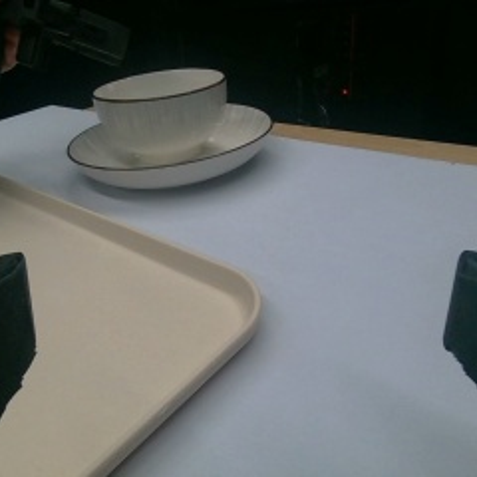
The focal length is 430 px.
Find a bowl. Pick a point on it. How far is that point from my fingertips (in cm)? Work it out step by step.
Where the fingertips would meet: pixel (232, 263), depth ≈ 11.2 cm
Bowl: pixel (161, 106), depth ≈ 32.2 cm
Ahead = object depth − fingertip depth = 32.2 − 11.2 = 21.0 cm
Right of the fingertips ≈ -3.6 cm
Down from the fingertips ≈ -10.5 cm
Total distance = √(ahead² + right² + down²) = √(21.0² + (-3.6)² + (-10.5)²) = 23.8 cm
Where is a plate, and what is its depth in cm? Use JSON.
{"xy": [112, 173], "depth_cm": 32.4}
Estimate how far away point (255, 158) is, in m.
0.389
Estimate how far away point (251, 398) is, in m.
0.169
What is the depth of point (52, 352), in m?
0.200
